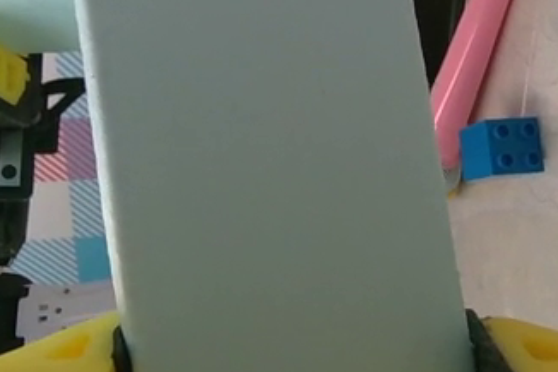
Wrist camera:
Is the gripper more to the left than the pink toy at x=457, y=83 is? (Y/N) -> Y
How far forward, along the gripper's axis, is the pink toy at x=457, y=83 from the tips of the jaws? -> 31.8 cm
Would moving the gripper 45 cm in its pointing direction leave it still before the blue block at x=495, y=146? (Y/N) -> N
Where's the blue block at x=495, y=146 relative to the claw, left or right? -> Right
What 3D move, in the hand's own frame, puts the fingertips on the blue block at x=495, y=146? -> Right: 10.3 cm; down: 11.4 cm; forward: 25.2 cm
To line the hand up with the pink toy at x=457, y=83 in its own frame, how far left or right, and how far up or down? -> Right: 9.4 cm; down: 10.6 cm
